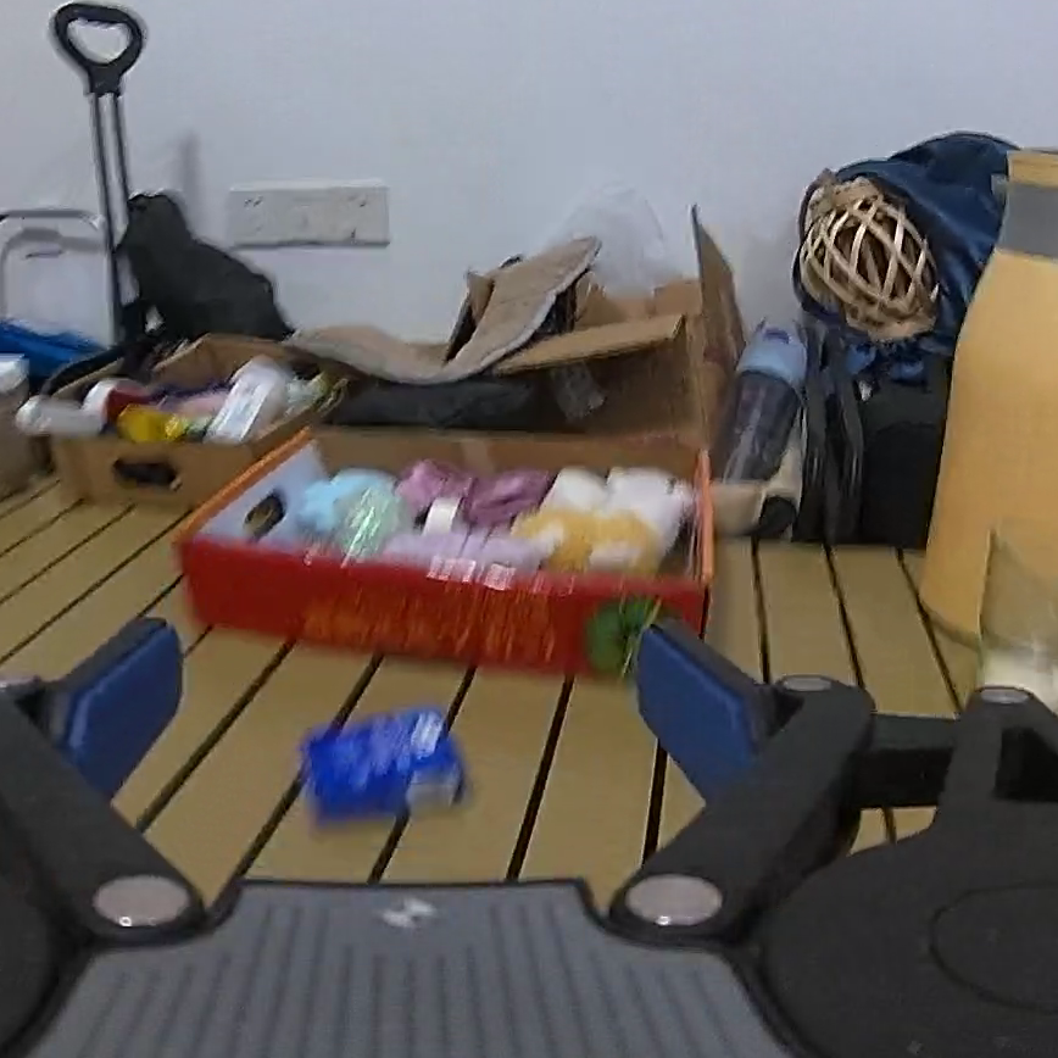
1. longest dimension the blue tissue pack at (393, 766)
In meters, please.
0.076 meters.
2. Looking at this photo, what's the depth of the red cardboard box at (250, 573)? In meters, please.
0.557 meters.
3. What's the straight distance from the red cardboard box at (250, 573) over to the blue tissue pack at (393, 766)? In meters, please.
0.183 meters.
